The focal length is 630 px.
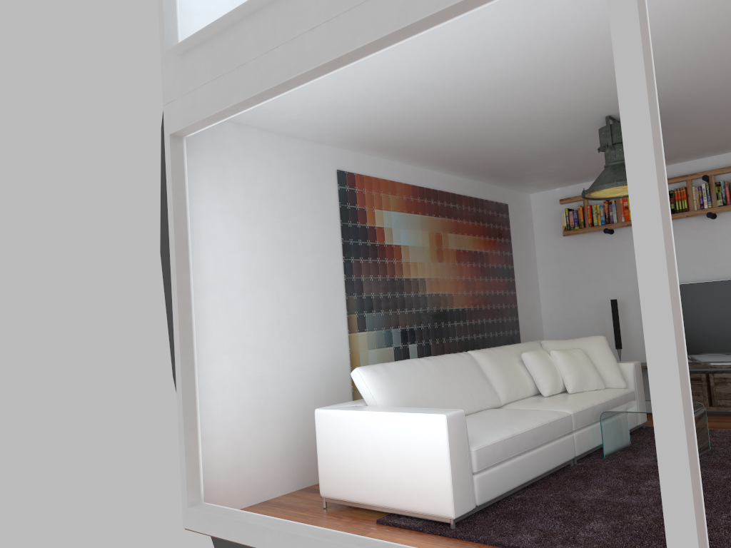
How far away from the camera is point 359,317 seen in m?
4.98

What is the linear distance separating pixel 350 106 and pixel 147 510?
333 centimetres

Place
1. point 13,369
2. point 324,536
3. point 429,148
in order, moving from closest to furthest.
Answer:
point 324,536 < point 13,369 < point 429,148

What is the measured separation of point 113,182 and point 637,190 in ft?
14.6

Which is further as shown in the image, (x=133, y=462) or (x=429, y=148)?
(x=429, y=148)

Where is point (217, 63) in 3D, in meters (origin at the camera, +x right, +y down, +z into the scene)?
(-0.82, -1.17, 3.50)

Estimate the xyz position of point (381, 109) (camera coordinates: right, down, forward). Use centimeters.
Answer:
(11, -109, 421)

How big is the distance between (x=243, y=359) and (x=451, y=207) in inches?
114

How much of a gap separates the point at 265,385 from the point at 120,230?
6.78ft

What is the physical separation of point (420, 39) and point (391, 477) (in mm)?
2323

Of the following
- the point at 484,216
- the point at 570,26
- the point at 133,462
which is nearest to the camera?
the point at 570,26

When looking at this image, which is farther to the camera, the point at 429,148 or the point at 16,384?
the point at 429,148

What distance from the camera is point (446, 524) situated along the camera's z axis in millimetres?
3303

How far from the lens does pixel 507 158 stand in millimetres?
5772

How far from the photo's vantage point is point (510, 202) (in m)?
7.15

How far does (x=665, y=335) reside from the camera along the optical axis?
6.13 ft

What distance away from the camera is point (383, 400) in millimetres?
3858

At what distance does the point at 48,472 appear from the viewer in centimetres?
431

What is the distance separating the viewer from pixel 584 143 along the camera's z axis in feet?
17.8

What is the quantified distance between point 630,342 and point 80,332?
538cm

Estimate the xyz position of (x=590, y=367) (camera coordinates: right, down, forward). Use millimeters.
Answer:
(1875, 778, 5288)

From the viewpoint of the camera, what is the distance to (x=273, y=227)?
4.42m

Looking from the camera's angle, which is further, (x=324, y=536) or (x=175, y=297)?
(x=175, y=297)
